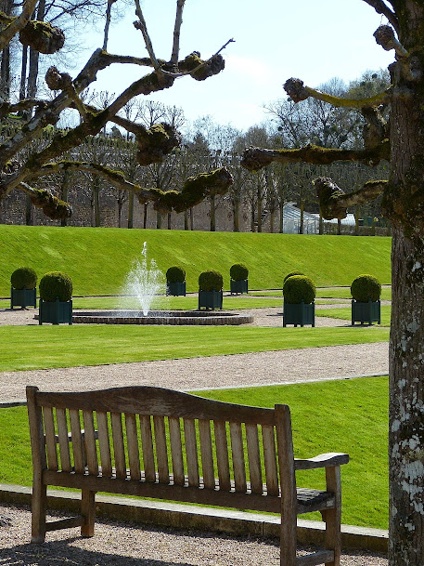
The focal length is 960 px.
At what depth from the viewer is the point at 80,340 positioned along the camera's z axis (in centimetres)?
1856

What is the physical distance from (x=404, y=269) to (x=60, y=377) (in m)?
8.17

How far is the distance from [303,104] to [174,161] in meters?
20.3

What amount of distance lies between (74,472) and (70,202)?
51978 millimetres

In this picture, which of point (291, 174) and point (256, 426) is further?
point (291, 174)

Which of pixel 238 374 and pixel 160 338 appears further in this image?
pixel 160 338

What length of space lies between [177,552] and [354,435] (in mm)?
3887

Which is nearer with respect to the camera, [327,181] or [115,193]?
[327,181]

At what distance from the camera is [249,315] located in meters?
26.2

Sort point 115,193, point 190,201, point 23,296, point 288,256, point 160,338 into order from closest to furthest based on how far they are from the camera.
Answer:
point 190,201
point 160,338
point 23,296
point 288,256
point 115,193

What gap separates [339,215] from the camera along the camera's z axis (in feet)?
18.3

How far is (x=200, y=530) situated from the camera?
21.2 ft

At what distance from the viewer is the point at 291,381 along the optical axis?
11804 millimetres

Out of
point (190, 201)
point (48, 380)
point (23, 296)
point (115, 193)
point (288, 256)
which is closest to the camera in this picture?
point (190, 201)

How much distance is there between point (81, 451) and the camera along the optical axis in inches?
235

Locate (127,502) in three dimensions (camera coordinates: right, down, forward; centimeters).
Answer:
(-59, 153, 676)

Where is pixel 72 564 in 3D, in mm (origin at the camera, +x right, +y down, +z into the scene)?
(-801, 1617, 5565)

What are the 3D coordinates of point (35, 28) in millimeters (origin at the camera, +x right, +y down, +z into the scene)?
(-1287, -1855, 6991)

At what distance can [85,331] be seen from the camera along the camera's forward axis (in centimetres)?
2108

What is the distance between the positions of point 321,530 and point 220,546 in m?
0.65

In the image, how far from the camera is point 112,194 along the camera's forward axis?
60.8 metres

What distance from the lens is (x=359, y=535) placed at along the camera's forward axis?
19.8 ft

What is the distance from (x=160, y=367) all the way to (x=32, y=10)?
27.1 feet
